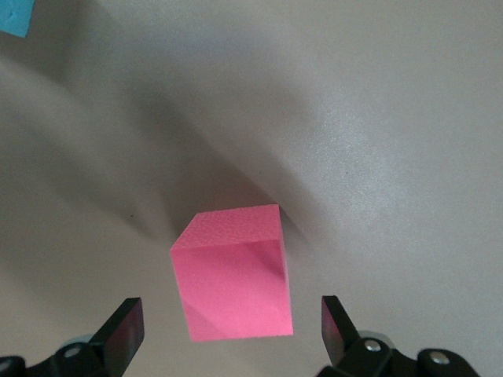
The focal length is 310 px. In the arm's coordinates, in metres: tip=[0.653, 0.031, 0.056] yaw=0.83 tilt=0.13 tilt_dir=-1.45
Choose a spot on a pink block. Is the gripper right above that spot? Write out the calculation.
Pink block: at (228, 257)
Where the gripper would land: (233, 300)
Error right in the picture ≈ -0.002 m
Error up in the picture ≈ 0.028 m
Picture right, in the arm's axes = (cos(yaw), sin(yaw)) = (cos(0.83), sin(0.83)) = (0.675, 0.738)
Picture up, in the arm's axes = (-sin(yaw), cos(yaw)) = (-0.738, 0.675)
Move = error right * picture right + error up * picture up = -0.002 * (0.675, 0.738) + 0.028 * (-0.738, 0.675) = (-0.022, 0.017) m
Goal = tip + move = (0.653, 0.031) + (-0.022, 0.017) = (0.631, 0.048) m
Distance to move = sqrt((-0.022)^2 + 0.017^2) = 0.028 m
Lined up (within 0.02 m)? 0.028 >= 0.02, so no
